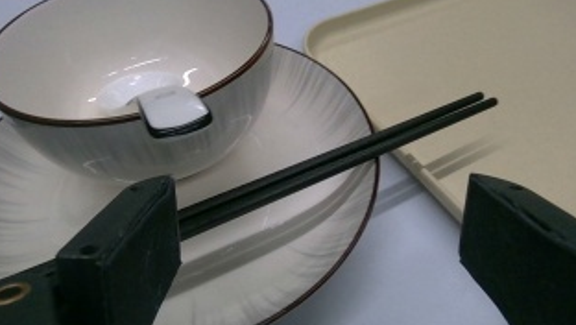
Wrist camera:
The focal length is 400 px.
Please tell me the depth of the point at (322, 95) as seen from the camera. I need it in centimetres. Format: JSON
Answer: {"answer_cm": 21}
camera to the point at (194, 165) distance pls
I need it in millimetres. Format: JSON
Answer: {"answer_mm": 158}
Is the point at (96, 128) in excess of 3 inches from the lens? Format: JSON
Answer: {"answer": true}
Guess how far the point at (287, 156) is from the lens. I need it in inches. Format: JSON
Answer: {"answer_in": 8}
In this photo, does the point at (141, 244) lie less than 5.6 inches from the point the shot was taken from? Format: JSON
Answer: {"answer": true}
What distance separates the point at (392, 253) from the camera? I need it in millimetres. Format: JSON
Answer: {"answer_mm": 173}
